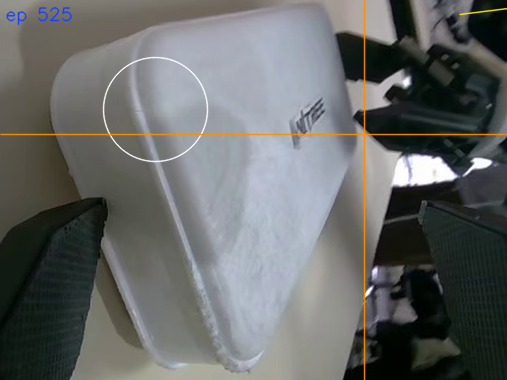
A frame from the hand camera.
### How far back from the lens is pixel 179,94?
10 cm.

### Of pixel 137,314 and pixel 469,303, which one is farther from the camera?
Pixel 137,314.

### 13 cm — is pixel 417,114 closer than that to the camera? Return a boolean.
False

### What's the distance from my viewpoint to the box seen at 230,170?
11 cm.

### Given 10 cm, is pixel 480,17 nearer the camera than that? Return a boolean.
False

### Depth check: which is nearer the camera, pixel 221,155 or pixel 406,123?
Pixel 221,155.

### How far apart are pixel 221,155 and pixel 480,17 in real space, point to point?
22 cm.

